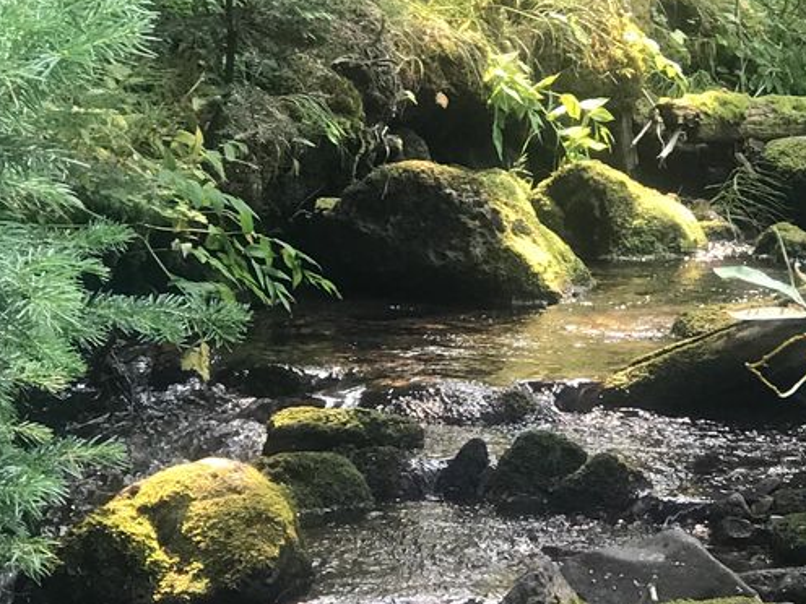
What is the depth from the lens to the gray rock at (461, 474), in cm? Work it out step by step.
Opposite edges: (470, 438), (470, 504)
True size across the view ≈ 30.7 cm
Size in the image = 504 - 438 = 66 px
Focal length ≈ 1410 px
Distance from the camera = focal length * true size / size in the image = 1410 * 30.7 / 66 = 655.9 cm
